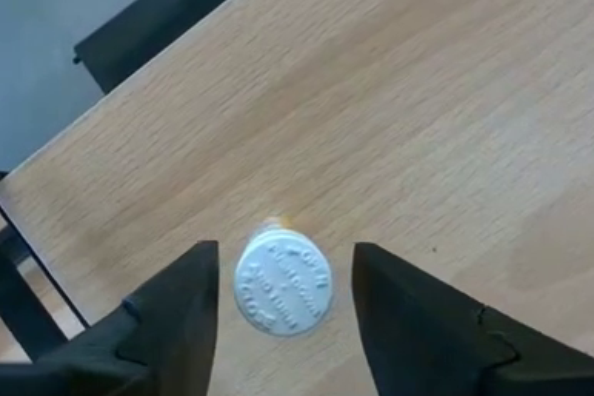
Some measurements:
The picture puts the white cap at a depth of 3.5 inches.
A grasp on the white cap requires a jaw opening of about 0.7 inches.
